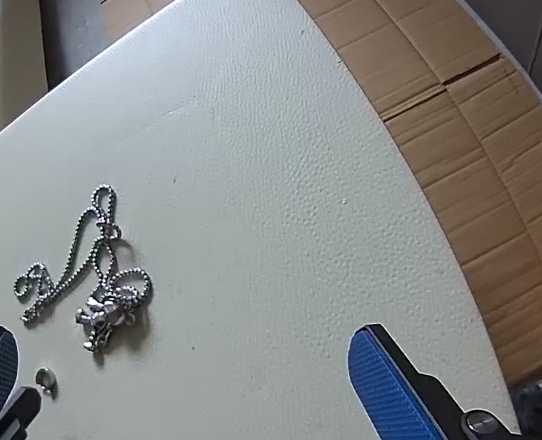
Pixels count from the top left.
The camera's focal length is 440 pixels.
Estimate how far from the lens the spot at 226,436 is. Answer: Roughly 6.9 inches from the viewpoint.
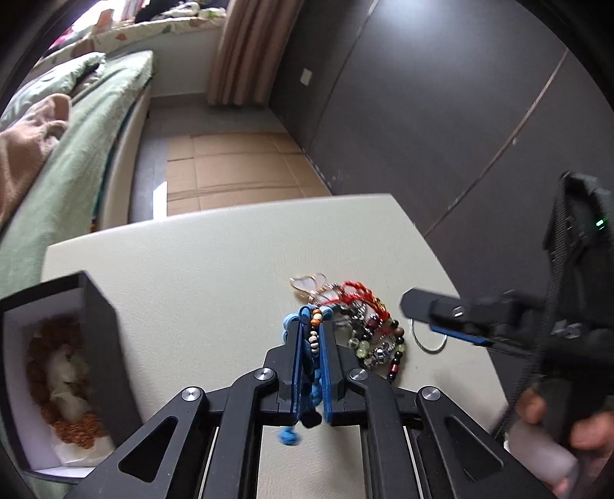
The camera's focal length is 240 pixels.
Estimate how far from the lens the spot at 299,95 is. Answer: Roughly 41.0 inches from the viewpoint.
